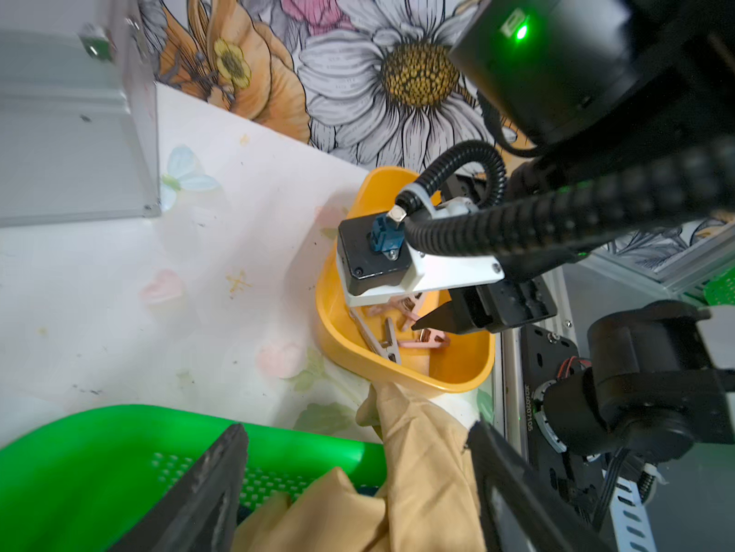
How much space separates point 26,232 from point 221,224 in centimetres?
16.9

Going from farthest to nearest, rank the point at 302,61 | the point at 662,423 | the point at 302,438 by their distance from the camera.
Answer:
the point at 302,61
the point at 662,423
the point at 302,438

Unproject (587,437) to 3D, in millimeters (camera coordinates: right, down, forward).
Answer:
(192, 131, 276)

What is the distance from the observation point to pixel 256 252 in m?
0.346

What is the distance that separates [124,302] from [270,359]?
0.140m

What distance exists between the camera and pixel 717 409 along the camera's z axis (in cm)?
19.5

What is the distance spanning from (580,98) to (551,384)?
291 mm

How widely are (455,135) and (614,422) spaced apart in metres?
0.379

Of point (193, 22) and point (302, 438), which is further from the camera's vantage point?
point (193, 22)

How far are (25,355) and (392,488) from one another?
11.45 inches

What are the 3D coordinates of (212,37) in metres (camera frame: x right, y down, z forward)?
(-0.234, -0.338, 0.454)

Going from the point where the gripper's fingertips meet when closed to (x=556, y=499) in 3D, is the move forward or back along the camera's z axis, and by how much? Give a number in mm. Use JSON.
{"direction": "back", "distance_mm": 29}

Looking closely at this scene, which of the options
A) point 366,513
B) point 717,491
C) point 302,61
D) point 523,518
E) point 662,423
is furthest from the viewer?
point 302,61

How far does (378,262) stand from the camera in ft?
0.512

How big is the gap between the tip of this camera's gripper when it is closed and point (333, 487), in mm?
60

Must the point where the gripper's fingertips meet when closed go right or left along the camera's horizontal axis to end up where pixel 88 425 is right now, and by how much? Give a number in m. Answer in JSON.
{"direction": "left", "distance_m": 0.131}

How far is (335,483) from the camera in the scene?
14.1cm

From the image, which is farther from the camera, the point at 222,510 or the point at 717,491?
the point at 717,491

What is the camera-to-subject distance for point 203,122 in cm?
44.2

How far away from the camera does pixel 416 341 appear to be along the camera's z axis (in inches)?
12.99

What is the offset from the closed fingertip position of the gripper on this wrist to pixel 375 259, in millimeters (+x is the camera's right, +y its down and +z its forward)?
(5, -56, 60)

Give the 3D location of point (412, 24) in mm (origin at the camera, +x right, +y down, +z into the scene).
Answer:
(56, -295, 380)

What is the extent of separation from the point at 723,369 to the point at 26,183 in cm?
53.1

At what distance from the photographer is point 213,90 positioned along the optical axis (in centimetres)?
51.5

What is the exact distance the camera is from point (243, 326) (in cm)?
29.5

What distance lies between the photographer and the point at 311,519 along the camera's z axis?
134mm

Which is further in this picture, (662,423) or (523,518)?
(662,423)
